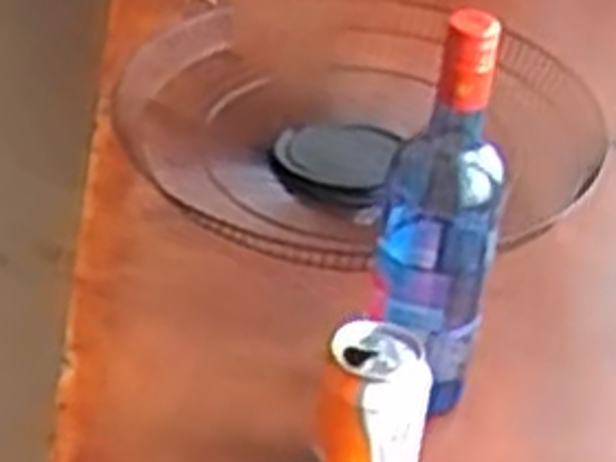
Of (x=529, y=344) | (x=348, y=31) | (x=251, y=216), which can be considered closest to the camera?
(x=529, y=344)

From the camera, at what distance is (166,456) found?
95.0 centimetres

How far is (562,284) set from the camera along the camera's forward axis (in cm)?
112.5

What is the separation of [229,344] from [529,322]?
0.223m

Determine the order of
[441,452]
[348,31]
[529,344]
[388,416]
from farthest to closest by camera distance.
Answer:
1. [348,31]
2. [529,344]
3. [441,452]
4. [388,416]

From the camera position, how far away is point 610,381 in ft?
3.428

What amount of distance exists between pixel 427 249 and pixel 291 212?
0.727 feet

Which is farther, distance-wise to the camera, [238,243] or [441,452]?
[238,243]

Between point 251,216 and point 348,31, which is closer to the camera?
point 251,216

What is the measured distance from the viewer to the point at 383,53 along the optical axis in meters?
1.389

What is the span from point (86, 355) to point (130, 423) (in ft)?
0.244

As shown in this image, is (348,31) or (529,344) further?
(348,31)

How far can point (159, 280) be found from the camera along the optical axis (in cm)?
114.1

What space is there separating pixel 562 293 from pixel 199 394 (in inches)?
11.57

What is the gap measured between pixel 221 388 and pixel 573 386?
24.9 cm

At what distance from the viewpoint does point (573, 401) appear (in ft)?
3.332

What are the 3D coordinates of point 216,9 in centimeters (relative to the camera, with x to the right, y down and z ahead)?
(-8.8, -21.4, 141.2)

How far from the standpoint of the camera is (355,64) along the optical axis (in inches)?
55.22

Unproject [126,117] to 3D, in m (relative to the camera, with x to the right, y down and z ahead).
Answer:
(-0.164, -0.103, 1.324)

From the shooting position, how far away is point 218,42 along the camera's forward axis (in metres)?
1.363

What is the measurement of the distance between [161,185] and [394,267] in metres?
0.288

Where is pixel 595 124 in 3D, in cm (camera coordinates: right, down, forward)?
(25.4, -9.4, 127.8)

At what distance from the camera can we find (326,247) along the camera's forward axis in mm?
1099
